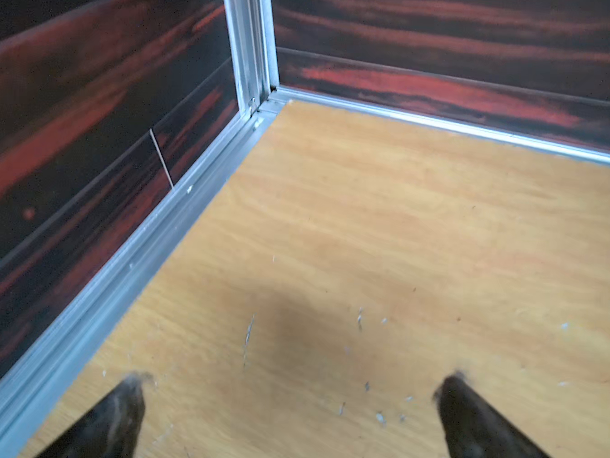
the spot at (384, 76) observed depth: 0.402 m.
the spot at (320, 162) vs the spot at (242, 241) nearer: The spot at (242, 241).
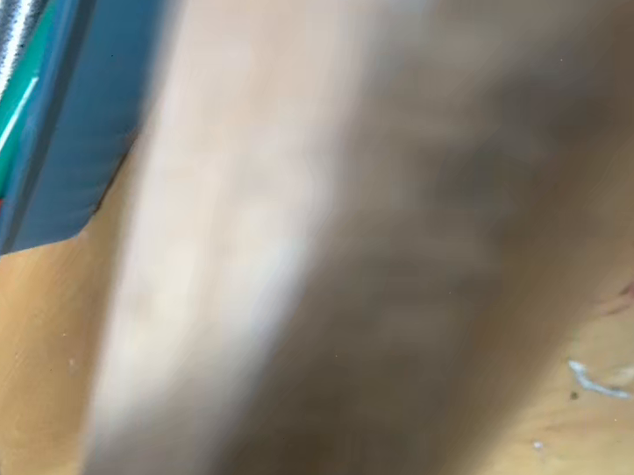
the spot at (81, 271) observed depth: 0.377 m.
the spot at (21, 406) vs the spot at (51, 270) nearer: The spot at (51, 270).
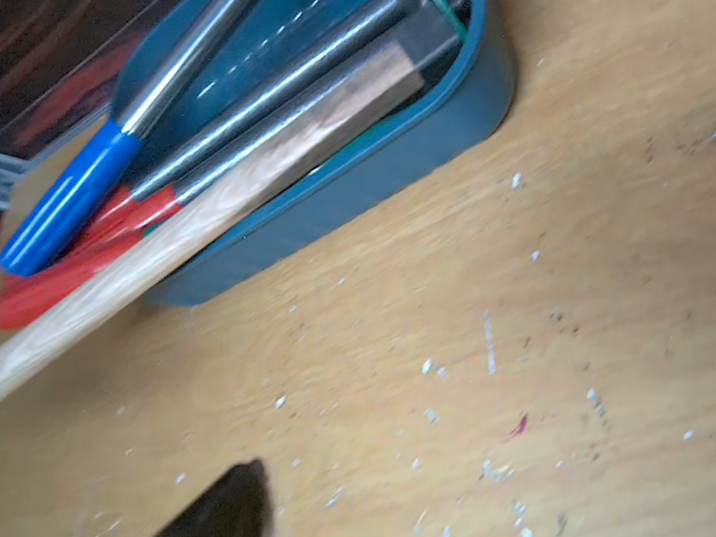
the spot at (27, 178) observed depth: 0.870 m.
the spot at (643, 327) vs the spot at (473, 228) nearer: The spot at (643, 327).
